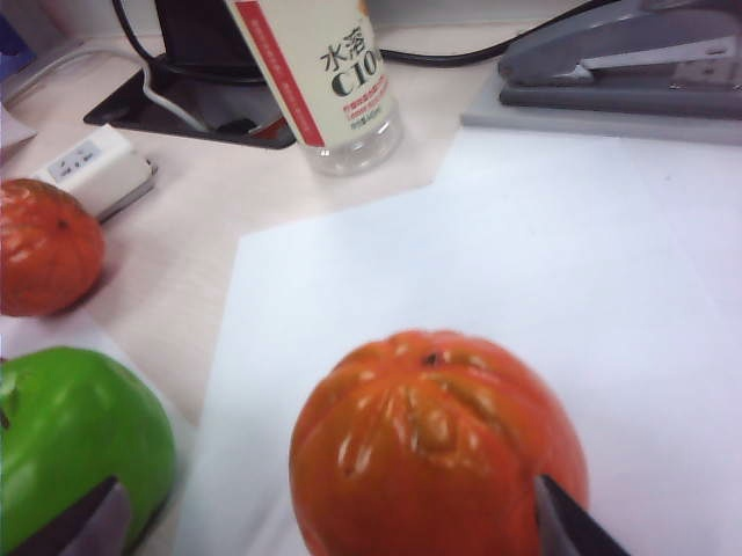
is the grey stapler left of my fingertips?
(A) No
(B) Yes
(A)
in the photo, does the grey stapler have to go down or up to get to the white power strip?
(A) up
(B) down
(B)
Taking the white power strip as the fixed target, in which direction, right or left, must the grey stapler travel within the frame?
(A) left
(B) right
(A)
